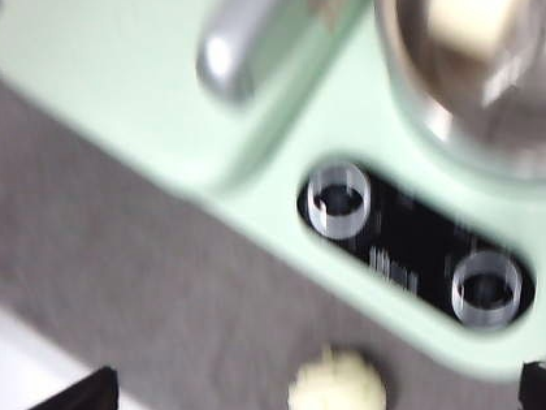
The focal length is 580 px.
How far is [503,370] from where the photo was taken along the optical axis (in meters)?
0.28

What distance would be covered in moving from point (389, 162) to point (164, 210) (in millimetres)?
161

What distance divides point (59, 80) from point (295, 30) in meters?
0.12

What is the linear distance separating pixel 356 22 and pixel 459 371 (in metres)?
0.21

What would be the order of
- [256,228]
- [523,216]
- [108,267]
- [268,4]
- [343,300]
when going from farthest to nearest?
[108,267]
[343,300]
[256,228]
[523,216]
[268,4]

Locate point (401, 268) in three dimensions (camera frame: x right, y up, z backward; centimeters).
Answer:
(6.6, -3.3, -29.9)

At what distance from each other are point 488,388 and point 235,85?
22.9cm

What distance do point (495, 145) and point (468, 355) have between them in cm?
12.7

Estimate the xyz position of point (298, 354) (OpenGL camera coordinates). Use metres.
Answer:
(0.016, -0.095, -0.367)

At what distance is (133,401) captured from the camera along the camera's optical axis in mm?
389

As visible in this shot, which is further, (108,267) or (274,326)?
(108,267)

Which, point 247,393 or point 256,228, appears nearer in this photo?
point 256,228

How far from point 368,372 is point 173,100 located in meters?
0.19

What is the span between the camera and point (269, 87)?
0.29 m

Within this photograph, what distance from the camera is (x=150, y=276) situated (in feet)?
1.29

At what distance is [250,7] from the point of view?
0.845ft

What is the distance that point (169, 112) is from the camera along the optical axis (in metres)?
0.30

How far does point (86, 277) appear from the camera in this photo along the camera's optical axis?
402mm

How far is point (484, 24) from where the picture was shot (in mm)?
247

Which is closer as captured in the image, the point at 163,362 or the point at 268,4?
the point at 268,4

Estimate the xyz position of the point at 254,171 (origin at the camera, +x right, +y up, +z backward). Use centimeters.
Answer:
(-1.0, 1.8, -31.6)

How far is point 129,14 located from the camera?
0.31 meters

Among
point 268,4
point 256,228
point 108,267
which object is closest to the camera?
point 268,4
